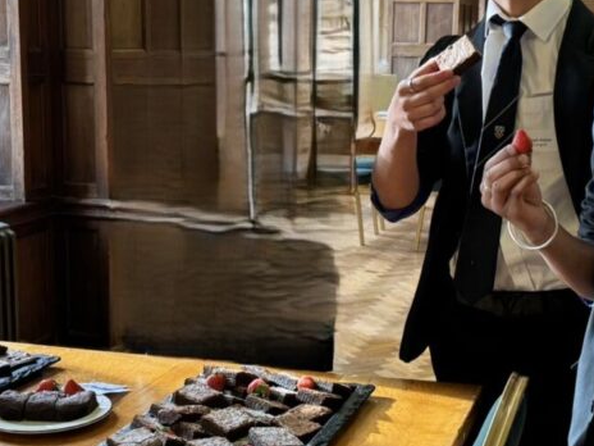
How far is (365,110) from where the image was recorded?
10773 millimetres

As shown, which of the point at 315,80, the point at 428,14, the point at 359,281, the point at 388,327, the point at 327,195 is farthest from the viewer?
the point at 428,14

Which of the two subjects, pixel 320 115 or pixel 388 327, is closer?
pixel 320 115

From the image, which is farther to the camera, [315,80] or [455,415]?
[315,80]

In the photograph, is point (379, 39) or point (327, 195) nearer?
point (327, 195)

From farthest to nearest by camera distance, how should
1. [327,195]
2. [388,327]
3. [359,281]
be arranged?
[359,281], [388,327], [327,195]

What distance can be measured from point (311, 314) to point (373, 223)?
23.5ft

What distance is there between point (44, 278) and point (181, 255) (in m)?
0.66

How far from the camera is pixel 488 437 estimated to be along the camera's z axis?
1.46m

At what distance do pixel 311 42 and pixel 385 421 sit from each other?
6.43ft

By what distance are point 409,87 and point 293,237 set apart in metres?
1.94

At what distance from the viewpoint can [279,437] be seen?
1.89 meters

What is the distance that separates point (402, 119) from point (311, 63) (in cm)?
196

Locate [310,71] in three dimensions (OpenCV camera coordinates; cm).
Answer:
(5, -54, 398)

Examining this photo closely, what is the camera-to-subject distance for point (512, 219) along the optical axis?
1.81 meters

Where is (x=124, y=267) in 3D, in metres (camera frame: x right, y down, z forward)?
(-0.82, 0.21, 5.31)

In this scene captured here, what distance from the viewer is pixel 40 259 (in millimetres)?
5226

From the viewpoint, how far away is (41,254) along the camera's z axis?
17.2 ft

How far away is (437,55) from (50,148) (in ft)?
11.0

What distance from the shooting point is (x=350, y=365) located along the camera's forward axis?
18.7ft

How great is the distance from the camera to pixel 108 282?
527cm

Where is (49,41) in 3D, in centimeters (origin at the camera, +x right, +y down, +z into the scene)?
(-114, -83, 514)

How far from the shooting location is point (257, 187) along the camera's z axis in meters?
4.21
